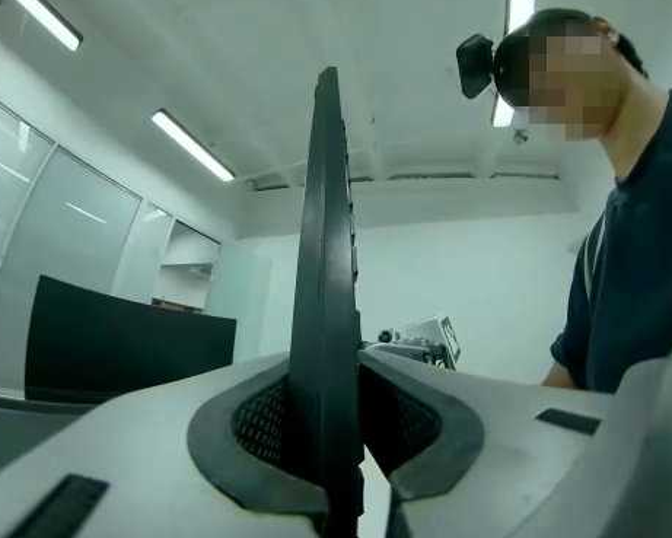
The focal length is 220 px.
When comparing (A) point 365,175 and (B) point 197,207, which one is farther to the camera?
(A) point 365,175

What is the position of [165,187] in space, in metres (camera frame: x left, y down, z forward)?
(2.252, -1.035, 2.323)

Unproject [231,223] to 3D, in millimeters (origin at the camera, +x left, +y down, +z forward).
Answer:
(1852, -777, 3589)

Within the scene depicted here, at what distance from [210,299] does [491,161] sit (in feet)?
15.997

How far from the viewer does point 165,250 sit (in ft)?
7.992

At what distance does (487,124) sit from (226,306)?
451.8 cm

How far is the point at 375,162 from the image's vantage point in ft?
10.008

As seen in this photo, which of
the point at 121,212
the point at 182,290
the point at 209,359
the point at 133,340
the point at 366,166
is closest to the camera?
the point at 133,340

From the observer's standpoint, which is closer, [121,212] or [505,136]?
[121,212]

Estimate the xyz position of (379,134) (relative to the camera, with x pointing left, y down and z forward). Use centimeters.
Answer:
(-60.2, -178.2, 260.2)

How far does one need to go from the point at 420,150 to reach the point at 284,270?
104.55 inches

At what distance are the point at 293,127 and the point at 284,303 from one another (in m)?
2.372

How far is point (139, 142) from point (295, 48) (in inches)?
84.04

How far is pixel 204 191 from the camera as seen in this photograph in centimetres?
296.0

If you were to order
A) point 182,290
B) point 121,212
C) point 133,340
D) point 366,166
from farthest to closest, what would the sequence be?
point 366,166, point 182,290, point 121,212, point 133,340

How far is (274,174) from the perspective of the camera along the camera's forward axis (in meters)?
3.574

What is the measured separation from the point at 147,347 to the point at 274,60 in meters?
2.547

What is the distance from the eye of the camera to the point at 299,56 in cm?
155.9

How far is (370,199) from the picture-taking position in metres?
3.301

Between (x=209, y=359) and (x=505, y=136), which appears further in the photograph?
(x=505, y=136)

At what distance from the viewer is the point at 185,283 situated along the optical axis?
2.879 metres

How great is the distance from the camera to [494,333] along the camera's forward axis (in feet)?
7.621

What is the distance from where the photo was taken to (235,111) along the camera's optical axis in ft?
7.073
